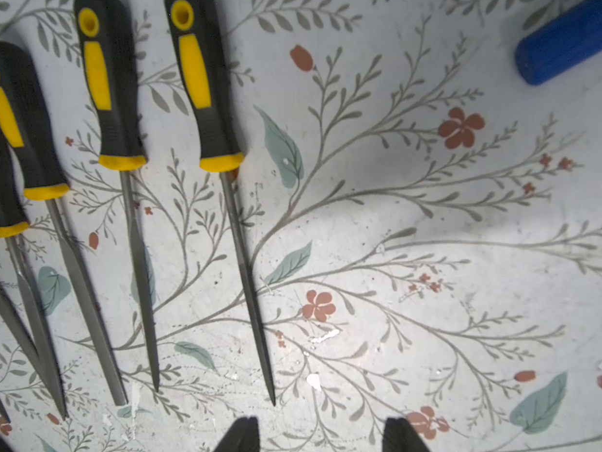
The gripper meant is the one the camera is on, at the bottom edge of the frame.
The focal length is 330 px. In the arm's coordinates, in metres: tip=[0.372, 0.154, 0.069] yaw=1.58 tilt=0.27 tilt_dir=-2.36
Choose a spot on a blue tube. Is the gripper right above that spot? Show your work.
Blue tube: at (598, 23)
Where the gripper would land: (351, 327)
Offset right in the picture ≈ 0.072 m
Offset up in the picture ≈ 0.107 m
Picture right, in the arm's axes = (cos(yaw), sin(yaw)) = (cos(1.58), sin(1.58)) = (-0.009, 1.000)
Picture up, in the arm's axes = (-sin(yaw), cos(yaw)) = (-1.000, -0.009)
Move = offset right × picture right + offset up × picture up = 0.072 × (-0.009, 1.000) + 0.107 × (-1.000, -0.009) = (-0.108, 0.071) m
New position = tip + move = (0.372, 0.154) + (-0.108, 0.071) = (0.264, 0.225) m
Length of the move = √((-0.108)² + 0.071²) = 0.129 m
Lined up (within 0.02 m)? 0.129 ≥ 0.02, so no
